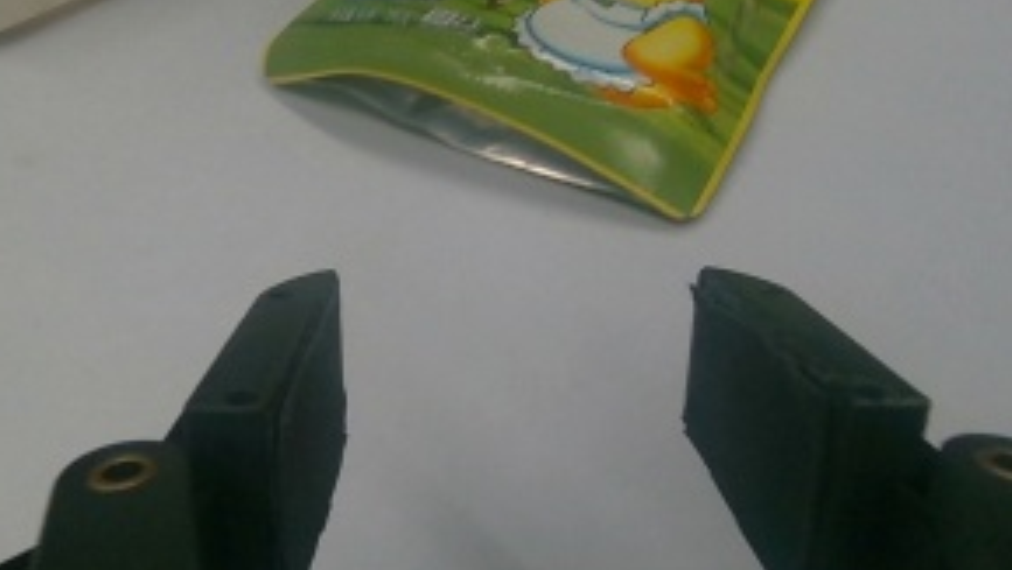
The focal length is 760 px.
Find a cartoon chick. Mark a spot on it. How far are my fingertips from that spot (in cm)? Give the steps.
Where the fingertips would meet: pixel (509, 331), depth ≈ 11.2 cm
Cartoon chick: pixel (614, 26), depth ≈ 21.3 cm
Ahead = object depth - fingertip depth = 21.3 - 11.2 = 10.1 cm
Right of the fingertips ≈ 3.8 cm
Down from the fingertips ≈ -7.8 cm
Total distance = sqrt(ahead^2 + right^2 + down^2) = sqrt(10.1^2 + 3.8^2 + (-7.8)^2) = 13.3 cm
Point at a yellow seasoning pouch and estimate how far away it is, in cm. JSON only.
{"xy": [558, 22], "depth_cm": 21.4}
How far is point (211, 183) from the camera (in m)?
0.222
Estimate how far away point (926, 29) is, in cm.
23.4
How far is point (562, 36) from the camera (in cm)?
21.0
